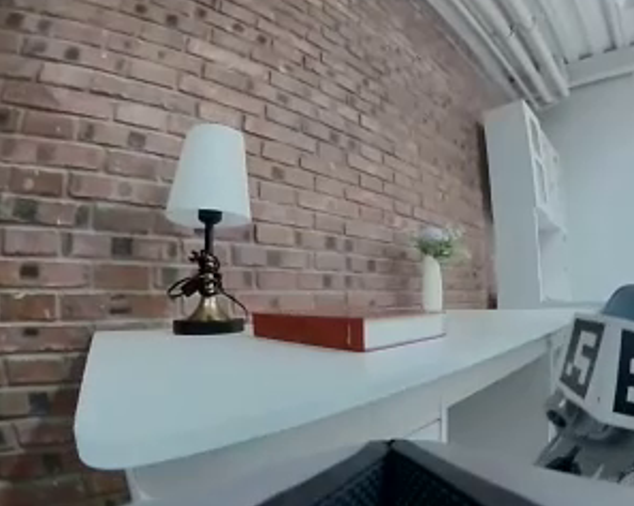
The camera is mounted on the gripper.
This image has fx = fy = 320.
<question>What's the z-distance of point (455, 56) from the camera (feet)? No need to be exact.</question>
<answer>6 feet.</answer>
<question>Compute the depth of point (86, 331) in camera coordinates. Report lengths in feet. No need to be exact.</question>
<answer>2 feet.</answer>
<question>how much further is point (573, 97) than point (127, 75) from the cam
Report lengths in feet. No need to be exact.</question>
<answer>5 feet.</answer>
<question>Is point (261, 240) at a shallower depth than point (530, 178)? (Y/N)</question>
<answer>Y.</answer>
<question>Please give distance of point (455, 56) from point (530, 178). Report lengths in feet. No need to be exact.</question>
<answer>3 feet.</answer>
